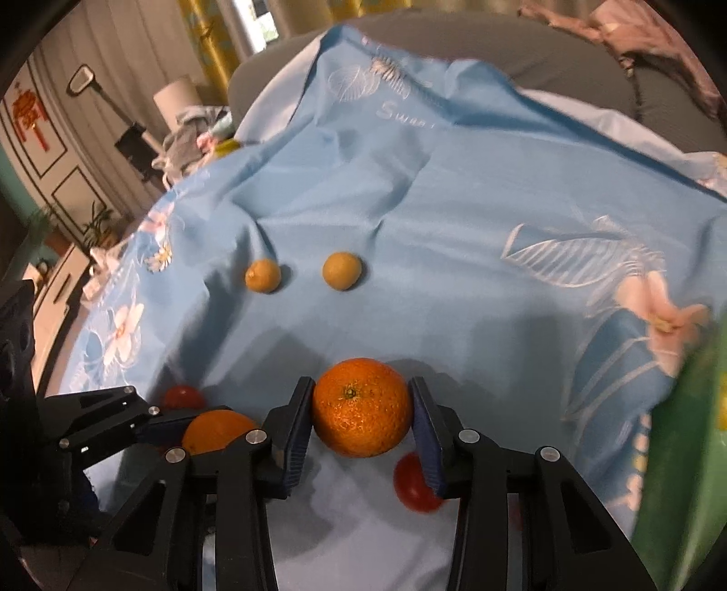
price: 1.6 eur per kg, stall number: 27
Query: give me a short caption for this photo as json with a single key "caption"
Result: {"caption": "a black gripper around an orange fruit on a flowery blue cloth"}
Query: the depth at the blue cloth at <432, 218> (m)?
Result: The camera is 0.169 m from the blue cloth at <432, 218>.
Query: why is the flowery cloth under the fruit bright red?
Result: the flowery cloth isn't red, it's light blue.
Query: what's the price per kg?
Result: the price is 1.6 eur per kg.
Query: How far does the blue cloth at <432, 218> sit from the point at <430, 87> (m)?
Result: 0.262 m or so.
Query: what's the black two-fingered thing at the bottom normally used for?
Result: gripping and picking things up
